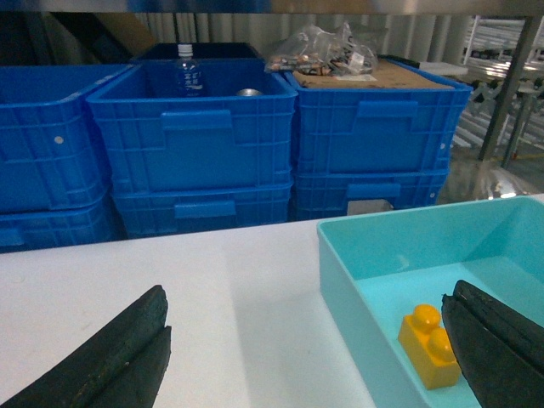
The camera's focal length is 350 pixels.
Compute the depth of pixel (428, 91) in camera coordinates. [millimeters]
Seen from the camera, pixel (428, 91) lies at a depth of 587 millimeters.
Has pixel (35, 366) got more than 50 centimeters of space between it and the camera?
no
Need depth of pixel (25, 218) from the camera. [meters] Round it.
Measured from the camera, pixel (25, 218) is 0.50 meters away.
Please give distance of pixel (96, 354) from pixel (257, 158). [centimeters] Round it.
Measured in 3D, the distance from pixel (96, 354) to pixel (257, 158) is 51 centimeters.
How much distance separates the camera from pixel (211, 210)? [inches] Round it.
From the viewpoint of this photo, pixel (211, 210) is 23 inches away.
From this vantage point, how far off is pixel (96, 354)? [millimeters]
Pixel (96, 354) is at a depth of 71 millimeters.
